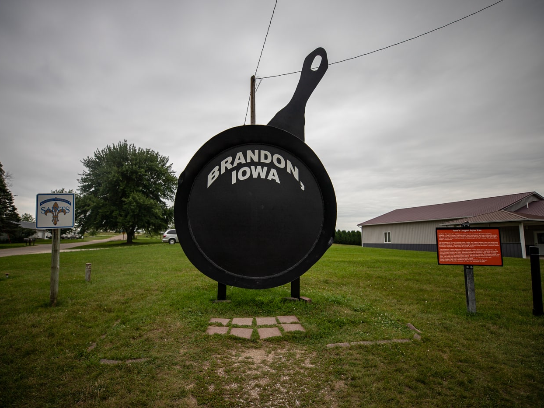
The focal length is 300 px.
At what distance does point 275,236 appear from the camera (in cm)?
192

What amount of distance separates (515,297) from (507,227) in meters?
19.4

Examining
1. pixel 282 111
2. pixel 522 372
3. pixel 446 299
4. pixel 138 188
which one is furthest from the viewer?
pixel 138 188

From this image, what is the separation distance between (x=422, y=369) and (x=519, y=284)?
23.9ft

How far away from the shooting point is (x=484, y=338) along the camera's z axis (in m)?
4.14

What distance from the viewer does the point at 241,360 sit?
3.34 metres

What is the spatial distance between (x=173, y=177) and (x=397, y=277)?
27298 mm

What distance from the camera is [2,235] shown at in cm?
3351

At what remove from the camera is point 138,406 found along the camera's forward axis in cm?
250

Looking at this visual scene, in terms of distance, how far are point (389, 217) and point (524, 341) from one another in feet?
102

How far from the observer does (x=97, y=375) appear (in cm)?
297

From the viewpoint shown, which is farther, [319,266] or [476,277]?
[319,266]

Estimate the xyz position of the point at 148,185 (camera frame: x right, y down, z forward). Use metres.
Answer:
(-12.53, -1.91, 30.49)

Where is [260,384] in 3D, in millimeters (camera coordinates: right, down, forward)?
(-109, 1719, 2881)

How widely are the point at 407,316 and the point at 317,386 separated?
9.15ft

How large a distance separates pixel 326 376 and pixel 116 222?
96.8 feet

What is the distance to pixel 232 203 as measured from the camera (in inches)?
75.2

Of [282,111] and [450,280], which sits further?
[450,280]

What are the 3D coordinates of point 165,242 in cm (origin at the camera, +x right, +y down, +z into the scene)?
(-1108, 399, 3121)

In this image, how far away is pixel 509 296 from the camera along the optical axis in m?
6.77

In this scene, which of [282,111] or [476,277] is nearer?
[282,111]

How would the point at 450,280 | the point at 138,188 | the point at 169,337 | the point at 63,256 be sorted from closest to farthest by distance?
the point at 169,337 → the point at 450,280 → the point at 63,256 → the point at 138,188

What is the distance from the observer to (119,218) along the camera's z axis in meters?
27.4
